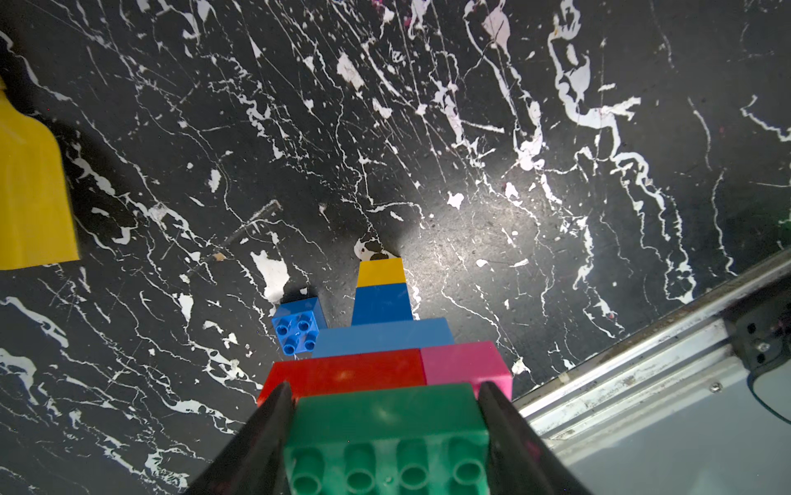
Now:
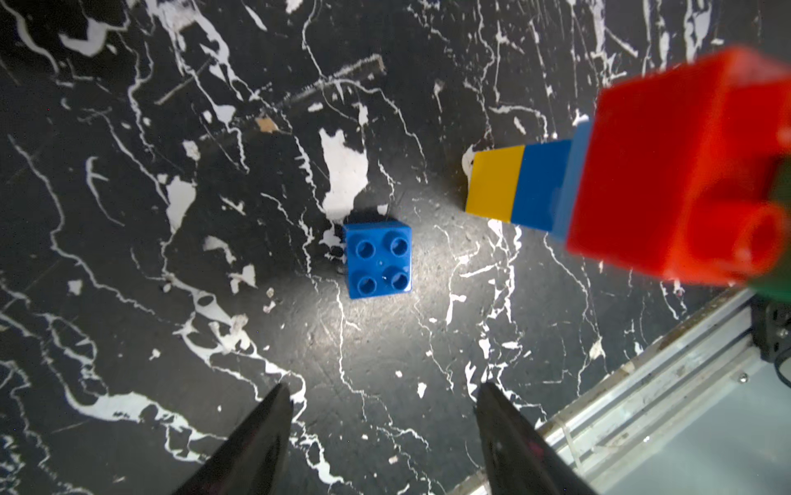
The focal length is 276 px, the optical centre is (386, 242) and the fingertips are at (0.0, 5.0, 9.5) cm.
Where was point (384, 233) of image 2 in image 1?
[295, 317]
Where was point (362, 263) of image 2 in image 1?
[283, 337]
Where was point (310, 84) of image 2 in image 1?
[237, 228]
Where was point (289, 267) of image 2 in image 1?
[254, 332]
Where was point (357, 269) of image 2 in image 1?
[283, 339]
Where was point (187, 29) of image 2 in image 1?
[164, 218]
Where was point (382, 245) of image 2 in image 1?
[294, 325]
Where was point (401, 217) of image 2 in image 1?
[318, 293]
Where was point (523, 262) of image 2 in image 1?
[426, 310]
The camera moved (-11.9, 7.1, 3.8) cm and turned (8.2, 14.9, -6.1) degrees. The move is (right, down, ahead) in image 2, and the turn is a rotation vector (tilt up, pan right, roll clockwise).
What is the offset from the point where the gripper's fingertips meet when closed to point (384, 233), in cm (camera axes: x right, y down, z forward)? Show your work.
In image 1: (295, 317)
Lens distortion: small
With the camera's turn undone = (295, 317) rotated by (-8.2, -14.9, 6.1) degrees = (186, 359)
Disparity in x = 186 - 384 = -198 px
Pixels from centre = 186 - 386 = -200 px
Depth = (focal length × move right - pixels from centre × move ahead) / disparity = (276 × (-11.9) - (-200) × 3.8) / (-198) = (-3284.4 - (-760)) / (-198) = -2524.4 / (-198) = 12.7 cm
Right of the camera = (x - centre x) × depth / focal length = (384 - 386) × 12.7 / 276 = -0.1 cm
Down from the camera = (y - centre y) × depth / focal length = (233 - 242) × 12.7 / 276 = -0.4 cm
From the fingertips = (right, down, depth) - fingertips = (-0.1, -0.4, 12.7) - (0.0, 5.0, 9.5) = (-0.1, -5.4, 3.2) cm
Between the fingers? no
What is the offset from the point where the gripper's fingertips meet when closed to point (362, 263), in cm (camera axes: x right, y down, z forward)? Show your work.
In image 1: (283, 337)
Lens distortion: small
With the camera's turn undone = (283, 337) rotated by (-8.2, -14.9, 6.1) degrees = (164, 385)
Disparity in x = 164 - 362 = -198 px
Pixels from centre = 164 - 386 = -222 px
Depth = (focal length × move right - pixels from centre × move ahead) / disparity = (276 × (-11.9) - (-222) × 3.8) / (-198) = (-3284.4 - (-843.6)) / (-198) = -2440.8 / (-198) = 12.3 cm
Right of the camera = (x - centre x) × depth / focal length = (362 - 386) × 12.3 / 276 = -1.1 cm
Down from the camera = (y - centre y) × depth / focal length = (263 - 242) × 12.3 / 276 = 0.9 cm
From the fingertips = (right, down, depth) - fingertips = (-1.1, 0.9, 12.3) - (0.0, 5.0, 9.5) = (-1.1, -4.1, 2.8) cm
Between the fingers? no
